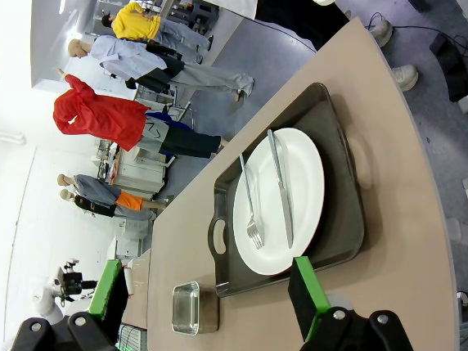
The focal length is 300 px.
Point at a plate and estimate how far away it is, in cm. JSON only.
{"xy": [300, 162], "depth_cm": 46.6}
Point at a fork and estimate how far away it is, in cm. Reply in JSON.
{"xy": [254, 233], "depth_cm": 54.2}
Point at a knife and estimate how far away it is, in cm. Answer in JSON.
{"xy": [286, 204], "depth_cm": 47.7}
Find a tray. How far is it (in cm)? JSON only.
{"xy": [337, 241], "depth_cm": 37.9}
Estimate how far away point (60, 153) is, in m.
5.200
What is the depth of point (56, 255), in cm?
452.5
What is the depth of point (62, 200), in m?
4.937
